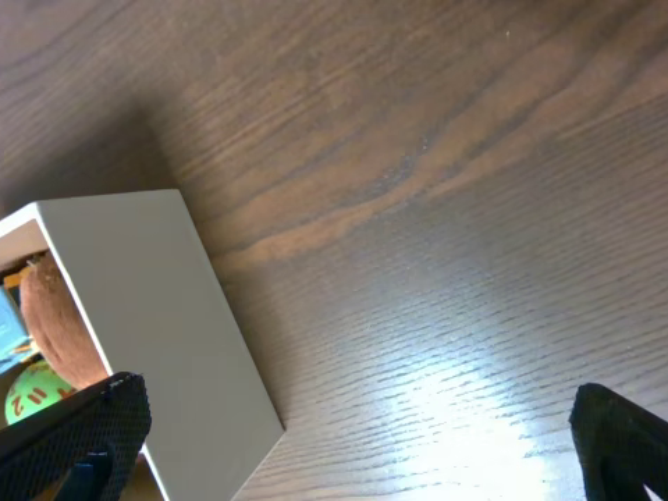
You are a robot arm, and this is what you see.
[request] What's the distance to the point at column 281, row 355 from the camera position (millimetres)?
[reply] 310
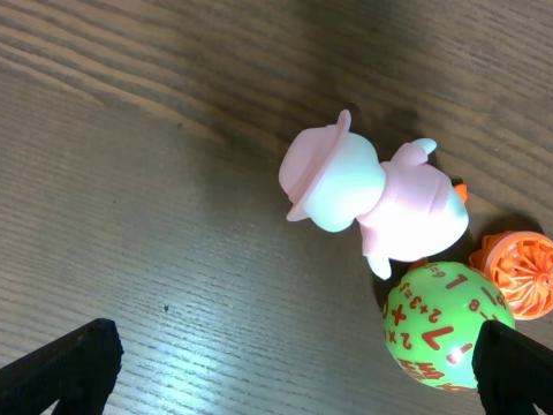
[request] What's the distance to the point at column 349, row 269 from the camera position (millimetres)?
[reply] 230
